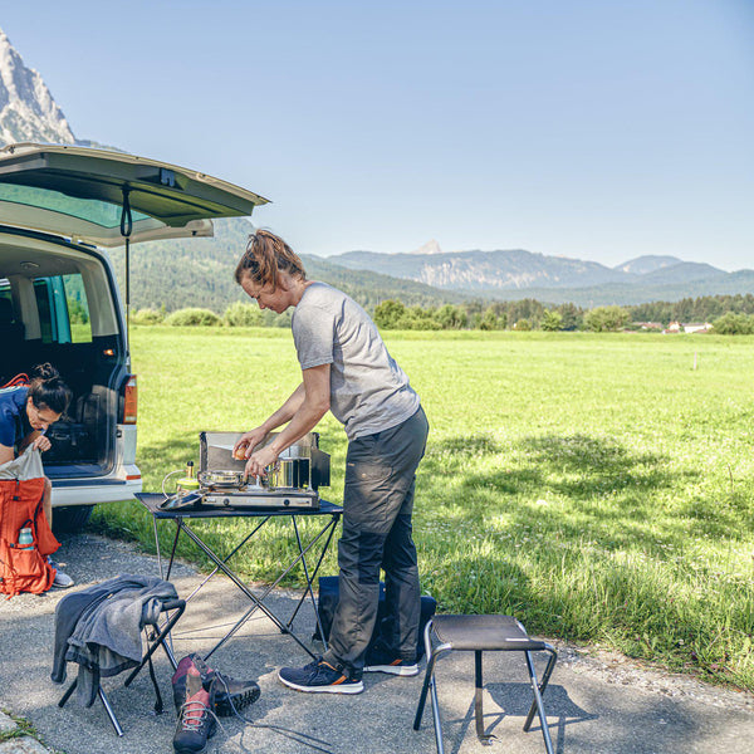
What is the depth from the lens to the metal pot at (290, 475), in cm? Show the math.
Opposite edges: (265, 473), (310, 473)
True size across the line of sight ~ 22.1 cm
Apparent size = 310 - 265 = 45 px
Focal length ~ 720 px
Depth = focal length * true size / apparent size = 720 * 22.1 / 45 = 353.6 cm
